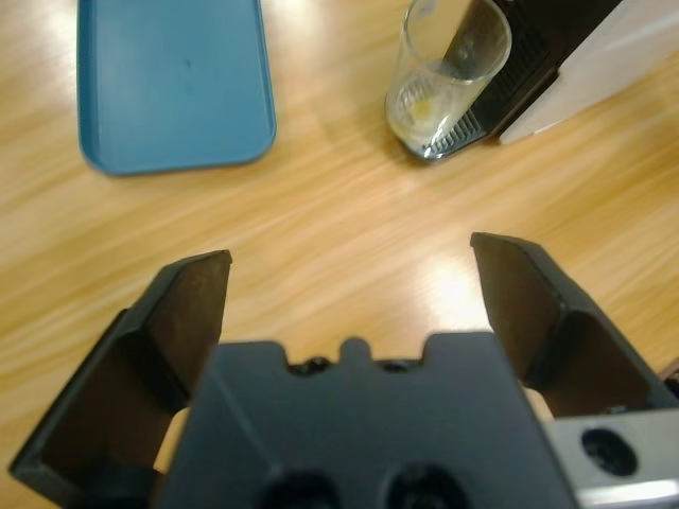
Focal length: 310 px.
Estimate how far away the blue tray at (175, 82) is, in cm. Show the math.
True span ≈ 16.9 cm
Edge pixels: (77, 87), (270, 87)
Apparent span = 270 - 77 = 193 px
Distance = focal length × true span / apparent span = 310 × 16.9 / 193 = 27.1 cm
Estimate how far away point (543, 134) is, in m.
0.315
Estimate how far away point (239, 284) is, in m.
0.276
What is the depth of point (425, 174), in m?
0.300
